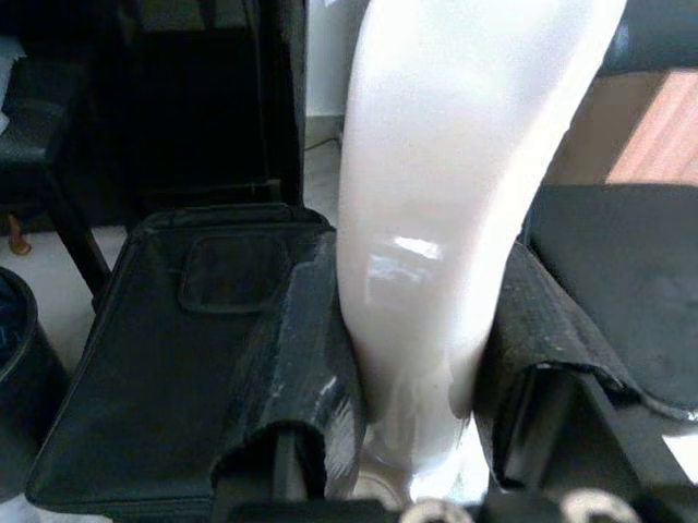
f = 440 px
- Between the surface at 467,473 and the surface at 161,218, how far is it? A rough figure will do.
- 83 centimetres.
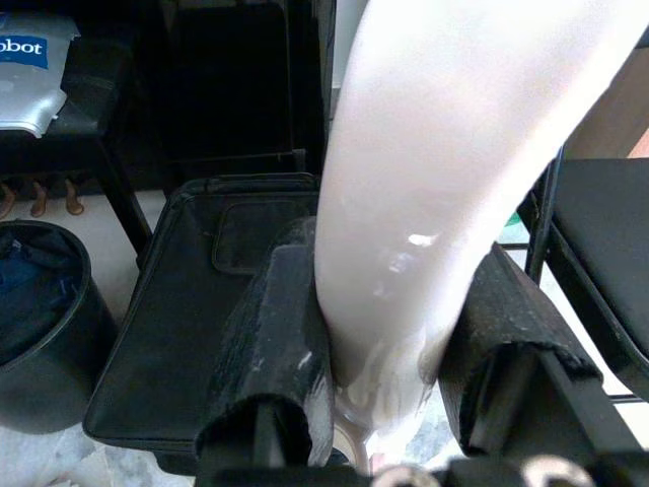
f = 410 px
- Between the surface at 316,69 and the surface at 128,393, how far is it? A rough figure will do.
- 60 centimetres.
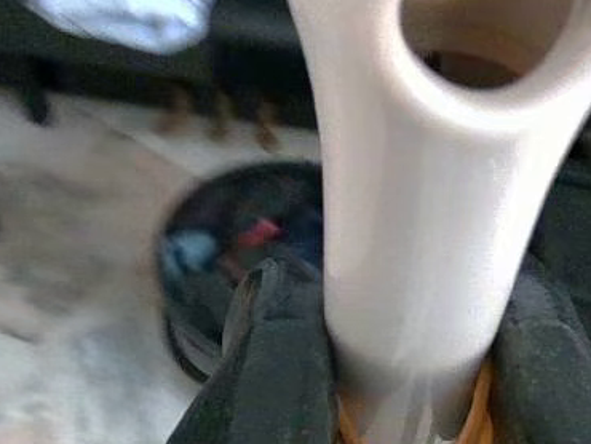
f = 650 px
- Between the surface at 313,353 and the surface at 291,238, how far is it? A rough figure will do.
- 62 centimetres.
